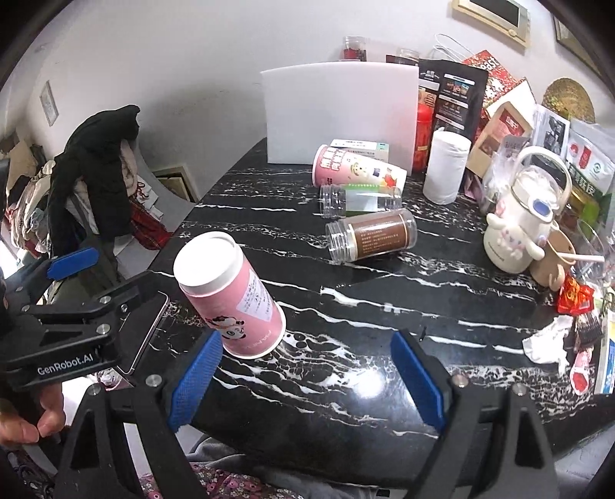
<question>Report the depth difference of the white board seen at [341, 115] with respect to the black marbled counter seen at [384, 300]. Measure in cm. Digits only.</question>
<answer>12.9</answer>
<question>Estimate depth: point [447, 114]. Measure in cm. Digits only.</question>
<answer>35.4</answer>
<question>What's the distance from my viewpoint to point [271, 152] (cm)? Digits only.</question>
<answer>53.9</answer>
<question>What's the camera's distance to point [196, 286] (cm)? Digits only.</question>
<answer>16.5</answer>
